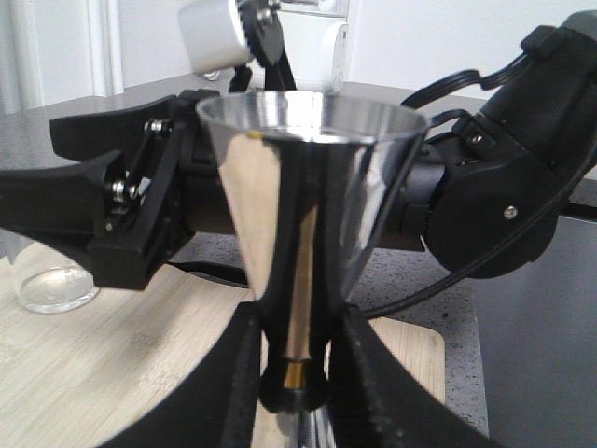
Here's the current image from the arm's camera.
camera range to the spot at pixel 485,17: 109.5 cm
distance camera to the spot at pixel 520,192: 20.3 cm
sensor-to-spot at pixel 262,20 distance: 18.3 cm
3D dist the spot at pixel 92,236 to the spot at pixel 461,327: 23.3 cm
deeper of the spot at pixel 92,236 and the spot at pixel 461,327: the spot at pixel 461,327
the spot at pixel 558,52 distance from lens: 19.6 cm
